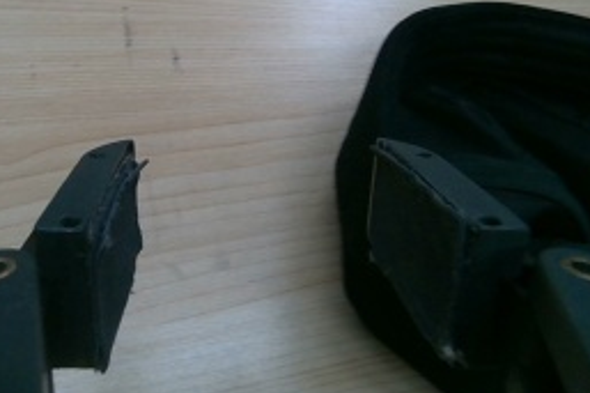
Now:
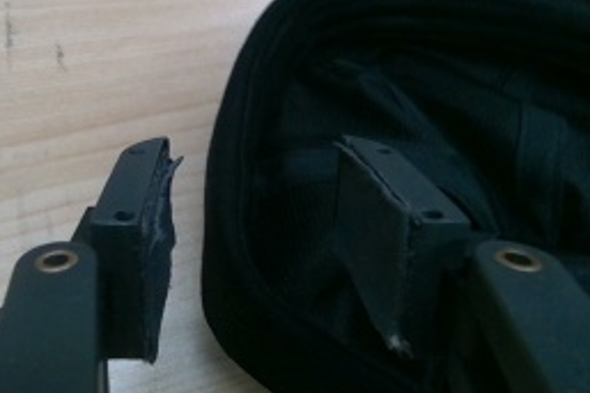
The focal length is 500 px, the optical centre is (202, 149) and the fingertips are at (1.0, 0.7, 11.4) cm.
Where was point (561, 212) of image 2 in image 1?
out of view
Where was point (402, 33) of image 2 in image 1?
[494, 67]
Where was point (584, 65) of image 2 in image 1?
out of view
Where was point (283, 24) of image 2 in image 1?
[402, 47]
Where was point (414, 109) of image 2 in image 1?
[508, 136]
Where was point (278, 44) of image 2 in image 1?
[401, 66]
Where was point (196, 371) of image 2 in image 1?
[312, 353]
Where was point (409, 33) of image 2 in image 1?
[500, 67]
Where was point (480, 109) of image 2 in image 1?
[567, 139]
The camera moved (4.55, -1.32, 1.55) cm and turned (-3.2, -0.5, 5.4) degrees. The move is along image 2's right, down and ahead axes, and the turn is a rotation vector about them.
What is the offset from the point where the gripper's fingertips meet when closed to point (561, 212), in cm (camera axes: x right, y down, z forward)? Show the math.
Same point in image 1: out of view, so can't triangulate
Estimated depth ≈ 15.7 cm
Right of the camera = (x - centre x) * depth / focal length = (561 - 202) * 15.7 / 500 = 11.3 cm
Down from the camera = (y - centre y) * depth / focal length = (212 - 149) * 15.7 / 500 = 2.0 cm
Offset = (right, down, depth) - fingertips = (11.3, 2.0, 15.7) - (1.0, 0.7, 11.4) = (10.3, 1.3, 4.3) cm
Would the fingertips close on that exact spot? no
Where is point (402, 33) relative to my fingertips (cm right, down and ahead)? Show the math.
Same point in image 1: (494, 67)
Lens distortion: small
Corrected for the turn = (494, 67) rotated by (3.2, 0.5, -5.4) degrees = (493, 10)
Disparity in x = 493 - 402 = 91 px
Pixels from centre = 493 - 202 = 291 px
Depth = (focal length * move right - pixels from centre * move ahead) / disparity = (500 * 4.55 - 291 * 1.55) / 91 = (2275 - 451.05) / 91 = 1823.95 / 91 = 20.0 cm
Right of the camera = (x - centre x) * depth / focal length = (402 - 202) * 20.0 / 500 = 8.0 cm
Down from the camera = (y - centre y) * depth / focal length = (33 - 149) * 20.0 / 500 = -4.6 cm
Offset = (right, down, depth) - fingertips = (8.0, -4.6, 20.0) - (1.0, 0.7, 11.4) = (7.0, -5.3, 8.6) cm
Would the fingertips close on that exact spot? no
